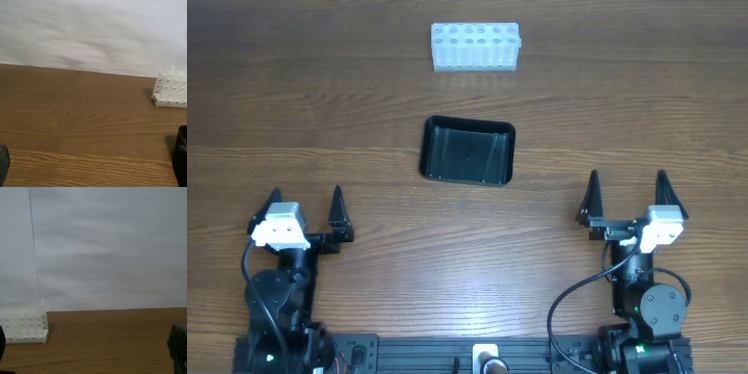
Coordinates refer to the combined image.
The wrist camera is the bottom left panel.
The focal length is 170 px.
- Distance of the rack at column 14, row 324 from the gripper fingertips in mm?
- About 434 millimeters straight-line.
